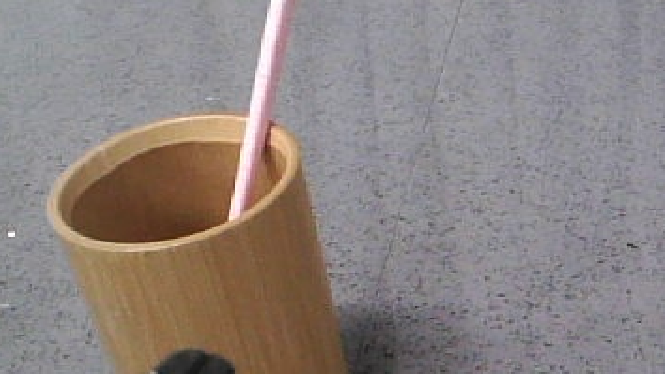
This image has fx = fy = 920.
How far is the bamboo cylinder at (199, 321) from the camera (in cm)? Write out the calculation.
True span ≈ 7.5 cm
Endpoints: (112, 360), (324, 268)
Span in pixels = √((324 − 112)² + (360 − 268)²) = 231 px
Depth = focal length × true span ÷ span in pixels = 920 × 7.5 ÷ 231 = 29.9 cm
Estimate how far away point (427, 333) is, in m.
0.42
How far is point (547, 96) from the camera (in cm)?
59.0
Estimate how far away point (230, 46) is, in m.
0.70
